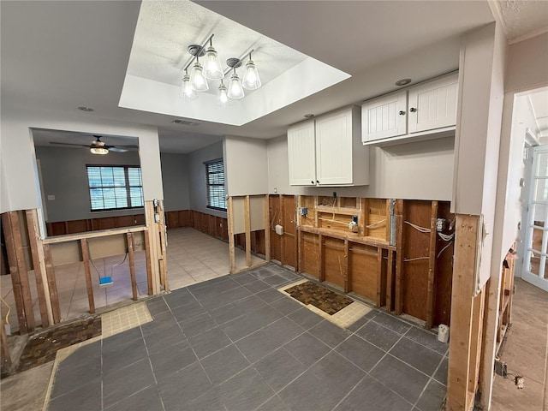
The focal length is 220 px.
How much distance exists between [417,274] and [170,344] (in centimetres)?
270

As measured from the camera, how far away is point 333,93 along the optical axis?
218cm

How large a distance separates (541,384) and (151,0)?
396 centimetres

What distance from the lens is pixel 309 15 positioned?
3.72ft

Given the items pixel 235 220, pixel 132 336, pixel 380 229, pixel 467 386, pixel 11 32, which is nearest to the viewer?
pixel 11 32

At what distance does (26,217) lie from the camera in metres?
2.48

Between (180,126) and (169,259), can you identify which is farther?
(169,259)

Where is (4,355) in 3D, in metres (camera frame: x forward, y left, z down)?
(1.95, 2.34, 1.31)

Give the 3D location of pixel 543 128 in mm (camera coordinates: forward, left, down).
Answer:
(3287, -3947, -1136)

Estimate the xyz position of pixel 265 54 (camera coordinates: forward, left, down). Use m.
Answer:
(2.16, 0.08, -1.45)

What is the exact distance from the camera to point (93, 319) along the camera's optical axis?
2.70 m

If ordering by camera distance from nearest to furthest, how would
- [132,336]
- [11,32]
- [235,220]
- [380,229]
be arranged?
[11,32] < [132,336] < [380,229] < [235,220]

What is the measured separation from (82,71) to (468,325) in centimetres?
307

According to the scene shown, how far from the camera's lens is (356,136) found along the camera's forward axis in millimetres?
2557

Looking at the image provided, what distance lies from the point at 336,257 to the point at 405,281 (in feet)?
3.19

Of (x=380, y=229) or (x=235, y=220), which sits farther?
(x=235, y=220)

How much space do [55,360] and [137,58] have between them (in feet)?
9.57

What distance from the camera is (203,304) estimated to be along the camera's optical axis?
296 centimetres

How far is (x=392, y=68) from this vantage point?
170 centimetres

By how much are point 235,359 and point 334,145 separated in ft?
8.12

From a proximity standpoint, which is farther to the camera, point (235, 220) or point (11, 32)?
point (235, 220)

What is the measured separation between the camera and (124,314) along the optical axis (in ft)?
9.17

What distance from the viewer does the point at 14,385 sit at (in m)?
1.80
